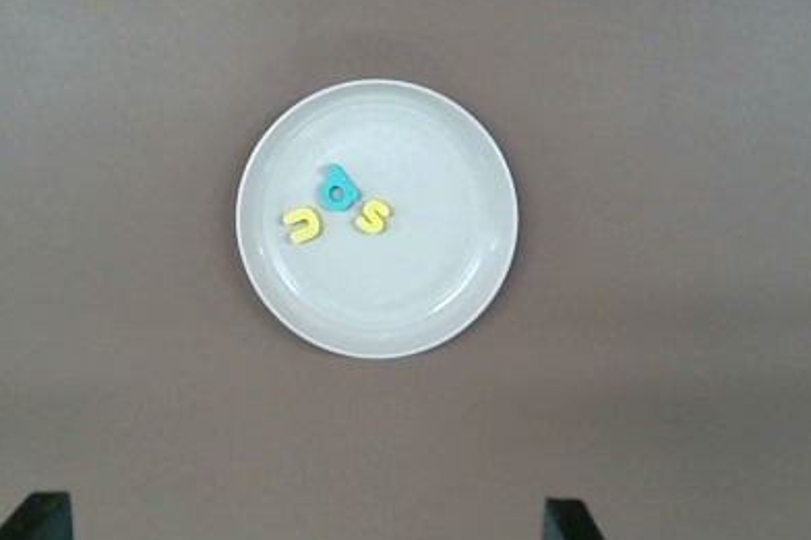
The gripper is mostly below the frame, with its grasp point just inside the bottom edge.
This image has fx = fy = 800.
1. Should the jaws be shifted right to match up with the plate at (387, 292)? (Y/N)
Y
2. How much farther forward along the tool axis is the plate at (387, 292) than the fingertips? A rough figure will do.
17 inches
